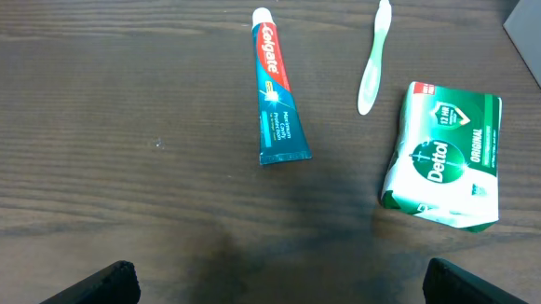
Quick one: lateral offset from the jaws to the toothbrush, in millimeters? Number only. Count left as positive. -74
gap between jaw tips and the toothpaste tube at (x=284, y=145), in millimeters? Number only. 118
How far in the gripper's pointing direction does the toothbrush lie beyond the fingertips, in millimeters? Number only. 164
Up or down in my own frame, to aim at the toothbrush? up
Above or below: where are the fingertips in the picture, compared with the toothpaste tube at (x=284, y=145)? below
